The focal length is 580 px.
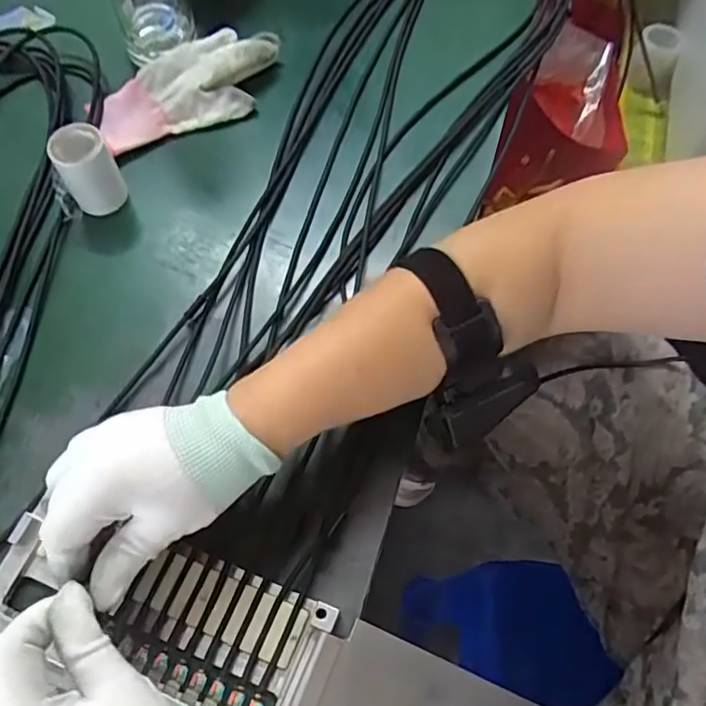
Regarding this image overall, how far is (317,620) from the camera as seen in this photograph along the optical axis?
1.015 ft

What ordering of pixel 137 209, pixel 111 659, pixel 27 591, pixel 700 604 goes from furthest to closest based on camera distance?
pixel 137 209, pixel 27 591, pixel 700 604, pixel 111 659

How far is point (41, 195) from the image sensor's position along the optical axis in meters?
0.46

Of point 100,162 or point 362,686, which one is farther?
point 100,162

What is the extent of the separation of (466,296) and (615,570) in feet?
0.85

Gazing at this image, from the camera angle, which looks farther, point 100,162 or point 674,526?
point 100,162

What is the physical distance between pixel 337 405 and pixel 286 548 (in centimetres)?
10.6

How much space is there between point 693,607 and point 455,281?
22.1cm

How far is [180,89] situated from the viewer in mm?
517

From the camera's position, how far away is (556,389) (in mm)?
398

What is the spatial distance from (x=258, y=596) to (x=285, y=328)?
0.19 m

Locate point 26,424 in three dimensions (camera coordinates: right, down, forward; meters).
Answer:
(-0.226, 0.053, 0.394)

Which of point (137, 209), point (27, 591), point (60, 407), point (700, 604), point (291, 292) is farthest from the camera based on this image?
point (137, 209)

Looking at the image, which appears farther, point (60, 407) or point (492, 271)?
point (60, 407)

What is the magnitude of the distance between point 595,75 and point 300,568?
751mm

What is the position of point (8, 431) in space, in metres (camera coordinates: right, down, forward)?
(-0.238, 0.058, 0.392)

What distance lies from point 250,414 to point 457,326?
122 mm

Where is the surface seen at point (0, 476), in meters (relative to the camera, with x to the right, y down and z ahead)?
(-0.237, 0.086, 0.376)

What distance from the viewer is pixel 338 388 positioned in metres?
0.31

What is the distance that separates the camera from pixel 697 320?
1.025ft

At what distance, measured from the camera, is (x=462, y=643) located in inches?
25.06

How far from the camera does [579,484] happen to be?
410 millimetres

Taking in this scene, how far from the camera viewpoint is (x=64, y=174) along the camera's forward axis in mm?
457
